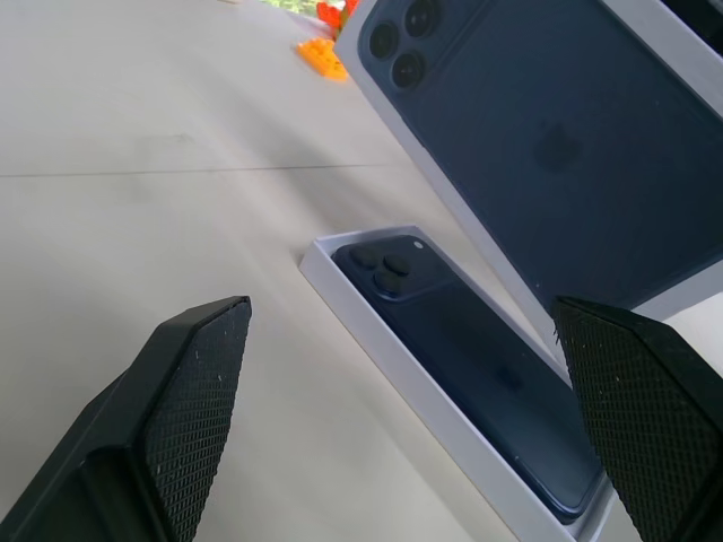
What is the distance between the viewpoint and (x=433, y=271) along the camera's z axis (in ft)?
0.847

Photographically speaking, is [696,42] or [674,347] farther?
[696,42]

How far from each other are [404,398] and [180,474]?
0.481 ft

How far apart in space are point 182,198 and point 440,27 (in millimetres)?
151

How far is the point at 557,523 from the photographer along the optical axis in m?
0.164

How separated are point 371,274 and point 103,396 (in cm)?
16.8

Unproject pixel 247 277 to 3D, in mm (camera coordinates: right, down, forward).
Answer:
(-55, 2, 215)

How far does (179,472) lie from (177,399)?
0.011m

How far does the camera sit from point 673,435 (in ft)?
0.209

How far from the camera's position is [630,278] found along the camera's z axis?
148 millimetres

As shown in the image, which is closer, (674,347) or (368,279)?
(674,347)

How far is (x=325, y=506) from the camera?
0.151 metres

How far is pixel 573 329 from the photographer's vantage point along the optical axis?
0.095 meters

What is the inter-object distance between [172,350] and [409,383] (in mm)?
143

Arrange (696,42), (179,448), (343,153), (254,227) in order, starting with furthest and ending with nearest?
(343,153) → (254,227) → (696,42) → (179,448)

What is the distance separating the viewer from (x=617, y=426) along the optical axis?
78mm

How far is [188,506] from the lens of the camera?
6.8 cm

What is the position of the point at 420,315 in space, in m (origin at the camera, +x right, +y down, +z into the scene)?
(0.029, 0.021, 0.221)

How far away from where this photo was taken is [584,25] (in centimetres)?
14.4

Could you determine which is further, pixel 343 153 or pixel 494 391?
pixel 343 153

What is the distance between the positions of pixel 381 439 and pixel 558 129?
5.40 inches

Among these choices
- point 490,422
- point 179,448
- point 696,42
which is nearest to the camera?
point 179,448

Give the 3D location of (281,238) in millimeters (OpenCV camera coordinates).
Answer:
(-45, -19, 248)
